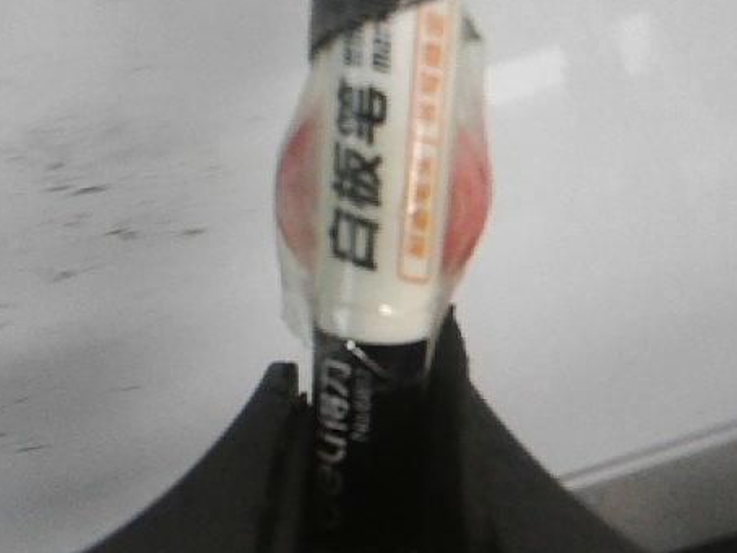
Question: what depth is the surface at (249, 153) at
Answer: It's roughly 21 centimeters from the lens.

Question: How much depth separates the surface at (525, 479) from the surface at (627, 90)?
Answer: Approximately 14 centimeters.

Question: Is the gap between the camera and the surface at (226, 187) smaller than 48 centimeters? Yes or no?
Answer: Yes.

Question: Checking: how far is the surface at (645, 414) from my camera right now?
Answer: About 37 centimeters.

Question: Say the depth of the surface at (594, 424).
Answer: 36 centimeters, roughly.

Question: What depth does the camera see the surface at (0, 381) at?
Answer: Close to 25 centimeters.

